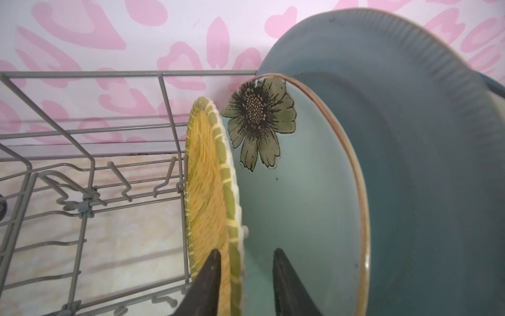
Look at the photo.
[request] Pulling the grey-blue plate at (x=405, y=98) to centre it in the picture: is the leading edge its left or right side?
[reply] Left
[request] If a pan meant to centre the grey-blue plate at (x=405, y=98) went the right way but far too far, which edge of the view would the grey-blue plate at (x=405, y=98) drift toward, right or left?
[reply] Left
